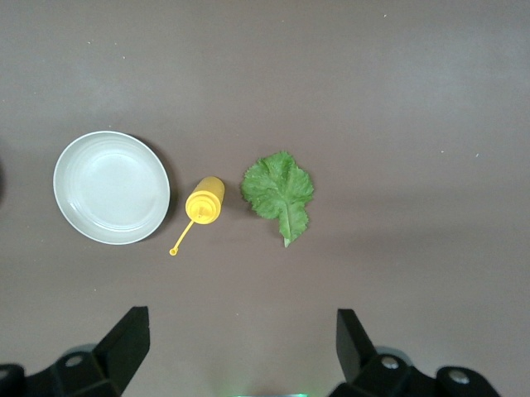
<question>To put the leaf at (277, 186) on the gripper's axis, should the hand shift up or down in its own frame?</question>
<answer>up</answer>
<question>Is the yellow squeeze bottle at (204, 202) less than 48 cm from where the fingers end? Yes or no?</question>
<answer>yes</answer>
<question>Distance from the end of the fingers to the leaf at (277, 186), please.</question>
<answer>39.2 cm</answer>
